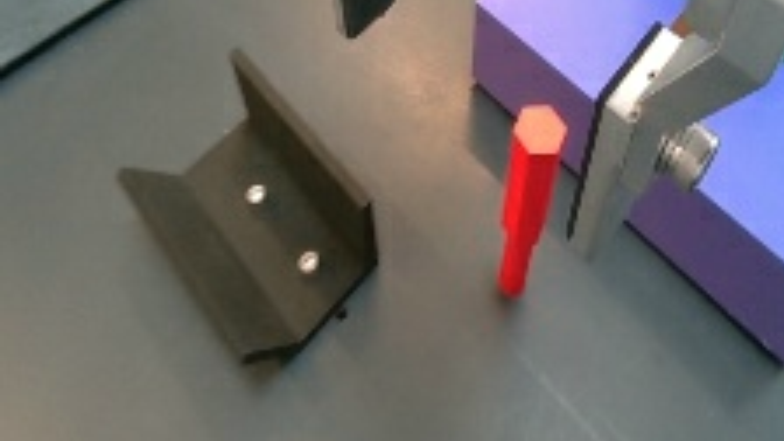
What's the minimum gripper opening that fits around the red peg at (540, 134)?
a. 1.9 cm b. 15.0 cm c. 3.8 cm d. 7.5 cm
a
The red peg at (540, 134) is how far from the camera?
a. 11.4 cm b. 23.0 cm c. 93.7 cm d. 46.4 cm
b
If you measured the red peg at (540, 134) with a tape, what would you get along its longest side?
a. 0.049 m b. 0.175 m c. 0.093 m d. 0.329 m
c
